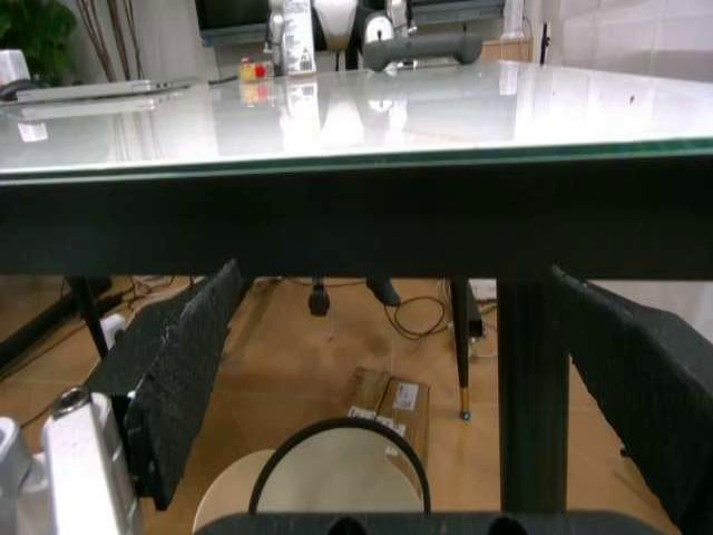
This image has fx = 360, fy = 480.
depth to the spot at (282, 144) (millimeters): 169
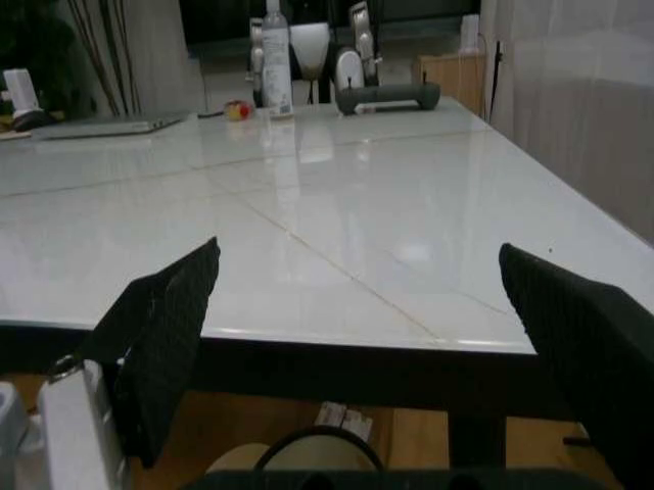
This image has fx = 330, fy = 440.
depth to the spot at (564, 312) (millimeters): 91
